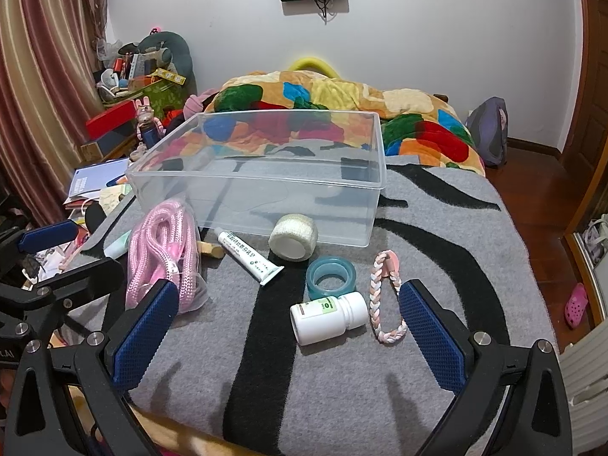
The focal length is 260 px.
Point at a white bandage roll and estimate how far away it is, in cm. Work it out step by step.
Location: (293, 236)
Endpoints: (285, 260), (304, 215)
Apparent size = √((304 - 285)² + (260 - 215)²) = 49 px
Physical size ≈ 4.2 cm
Distance from the camera = focal length · physical size / apparent size = 260 · 4.2 / 49 = 22.3 cm
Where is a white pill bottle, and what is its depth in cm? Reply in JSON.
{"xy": [329, 317], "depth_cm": 15.5}
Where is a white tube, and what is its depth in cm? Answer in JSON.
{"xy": [248, 256], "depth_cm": 22.3}
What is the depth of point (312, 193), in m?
0.204
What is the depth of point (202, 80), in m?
1.739
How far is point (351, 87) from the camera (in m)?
0.827
